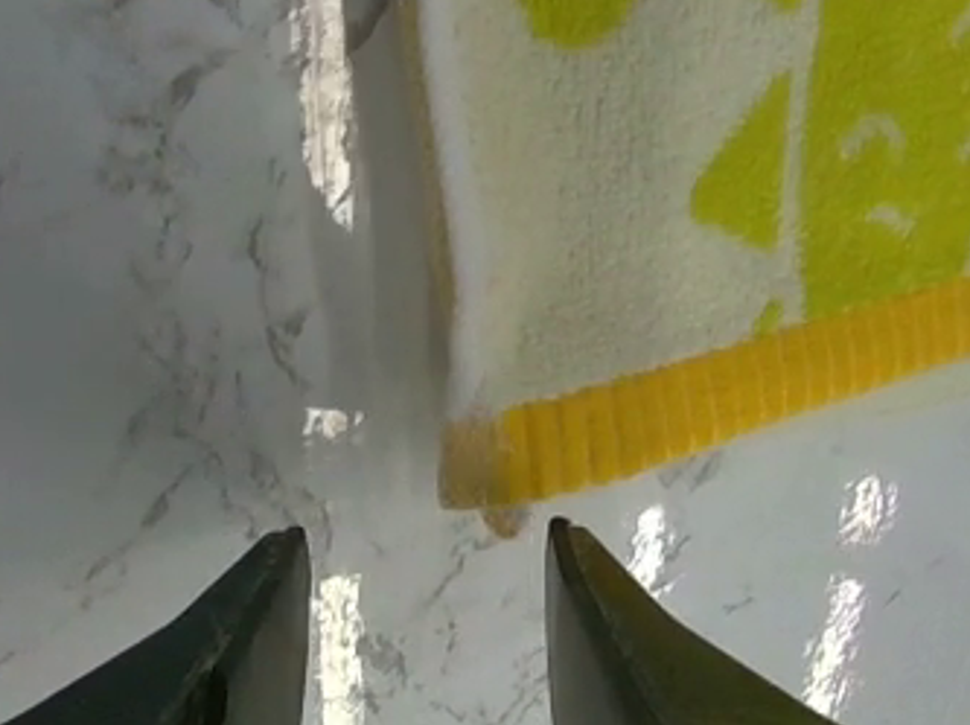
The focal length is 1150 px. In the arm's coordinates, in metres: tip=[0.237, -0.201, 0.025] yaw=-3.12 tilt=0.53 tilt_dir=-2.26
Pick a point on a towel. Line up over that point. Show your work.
Towel: at (866, 48)
Spot straight below the gripper: (376, 490)
Error right in the image ≈ 0.068 m
Error up in the image ≈ 0.059 m
Image right, in the arm's axes = (cos(yaw), sin(yaw)) = (cos(-3.12), sin(-3.12)) = (-1.000, -0.022)
Image up, in the arm's axes = (-sin(yaw), cos(yaw)) = (0.022, -1.000)
Move = error right * image right + error up * image up = 0.068 * (-1.000, -0.022) + 0.059 * (0.022, -1.000) = (-0.067, -0.060) m
Target = tip + move = (0.237, -0.201) + (-0.067, -0.060) = (0.170, -0.261) m
Length of the move = sqrt((-0.067)^2 + (-0.060)^2) = 0.090 m
Lined up before the move (within 0.02 m)? 0.090 >= 0.02, so no
